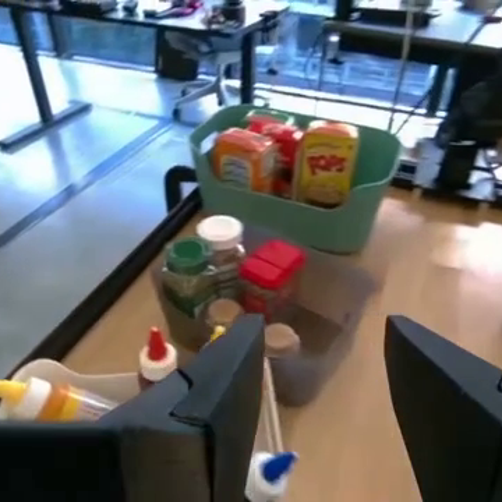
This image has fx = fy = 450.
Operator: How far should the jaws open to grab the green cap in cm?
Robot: approximately 3.8cm
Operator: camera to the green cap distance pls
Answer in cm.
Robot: approximately 42.6cm
